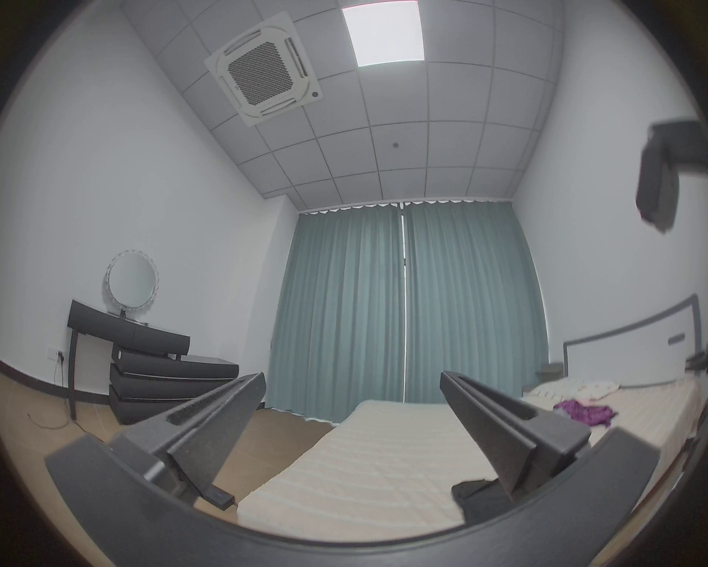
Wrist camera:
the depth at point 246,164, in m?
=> Approx. 2.08 m
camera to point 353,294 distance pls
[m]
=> Approx. 2.28 m
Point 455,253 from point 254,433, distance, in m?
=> Approx. 2.79 m
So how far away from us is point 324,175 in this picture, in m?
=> Approx. 2.29 m
